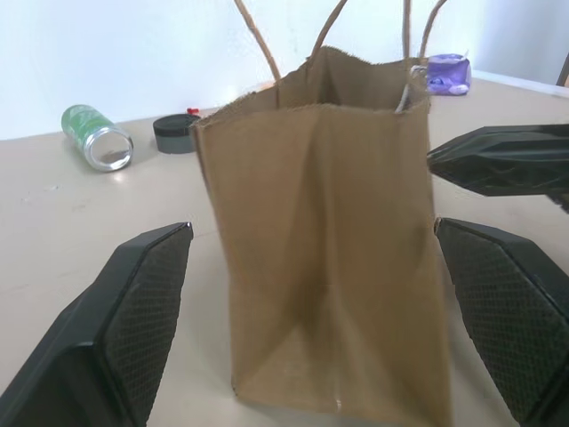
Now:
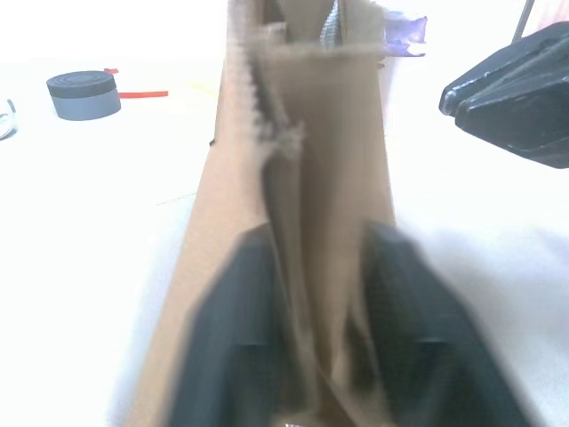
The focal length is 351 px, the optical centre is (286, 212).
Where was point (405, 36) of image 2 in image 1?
[447, 77]
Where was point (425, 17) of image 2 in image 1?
[466, 60]
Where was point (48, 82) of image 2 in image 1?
[154, 124]
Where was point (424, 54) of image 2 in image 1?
[465, 93]
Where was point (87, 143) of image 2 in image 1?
[184, 173]
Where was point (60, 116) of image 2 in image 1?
[160, 150]
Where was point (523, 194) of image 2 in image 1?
[537, 223]
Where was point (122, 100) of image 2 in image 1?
hidden
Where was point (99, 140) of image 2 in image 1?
[192, 171]
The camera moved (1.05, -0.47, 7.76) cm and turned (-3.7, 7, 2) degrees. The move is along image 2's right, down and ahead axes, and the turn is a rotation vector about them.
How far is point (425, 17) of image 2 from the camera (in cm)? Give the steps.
Match in image 1: (466, 60)
Lens distortion: small
With the camera's turn undone = (466, 60) rotated by (3.7, -7, -2) degrees = (414, 36)
Shift in y = 36 − 17 = 19 px
Pixels from centre = 36 − 212 = -176 px
Depth = (focal length × move down − pixels from centre × move ahead) / shift = (351 × (-0.47) − (-176) × 7.76) / 19 = (-164.97 − (-1365.76)) / 19 = 1200.79 / 19 = 63.2 cm
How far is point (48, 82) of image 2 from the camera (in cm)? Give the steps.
Match in image 1: (154, 124)
Lens distortion: too large to triangulate
Depth by eye ≈ 36.3 cm
